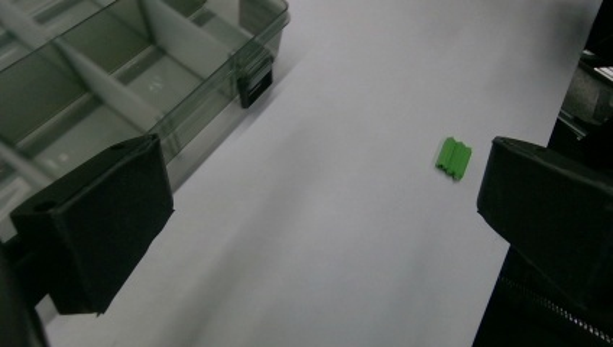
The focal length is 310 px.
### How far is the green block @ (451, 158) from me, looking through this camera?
8.1 inches

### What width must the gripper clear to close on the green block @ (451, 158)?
0.8 inches

